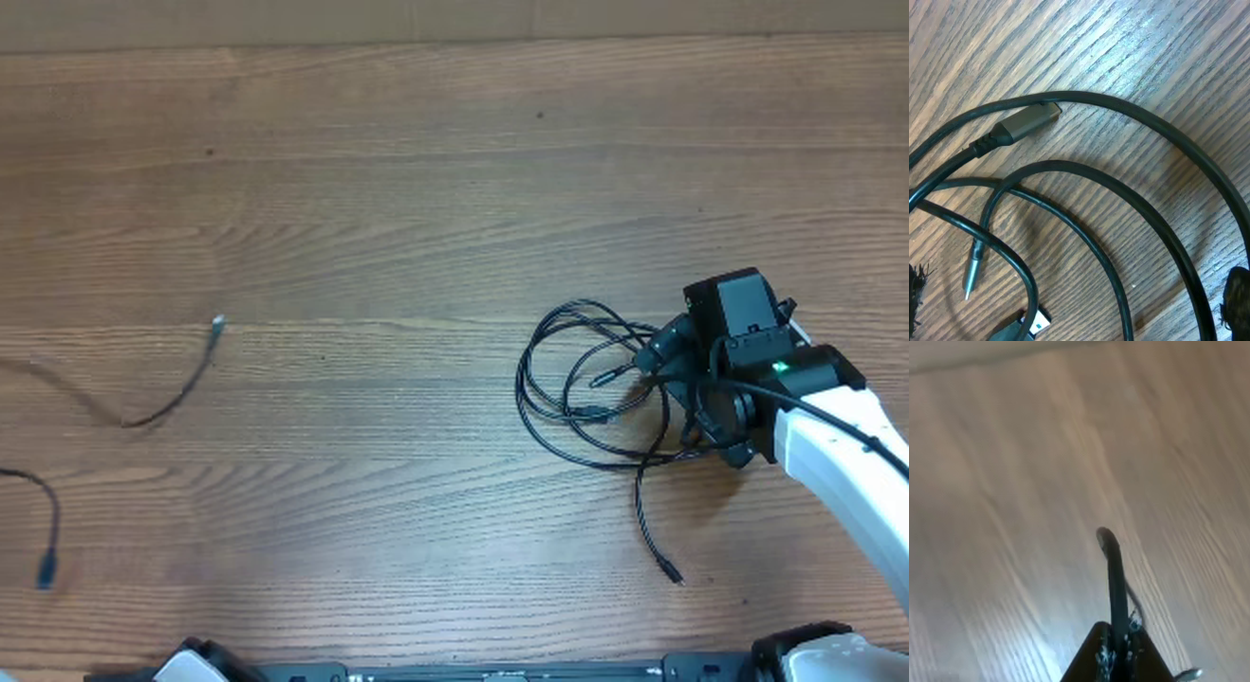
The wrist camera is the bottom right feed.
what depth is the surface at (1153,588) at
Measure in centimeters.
approx. 50.1 centimeters
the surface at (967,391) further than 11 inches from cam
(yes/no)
yes
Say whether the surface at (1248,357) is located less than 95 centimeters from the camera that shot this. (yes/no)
yes
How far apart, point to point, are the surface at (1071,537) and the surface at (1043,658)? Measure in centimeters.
approx. 15.2 centimeters
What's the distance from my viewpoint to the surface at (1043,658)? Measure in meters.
approx. 0.453 meters
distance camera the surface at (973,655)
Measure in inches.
approx. 17.3 inches
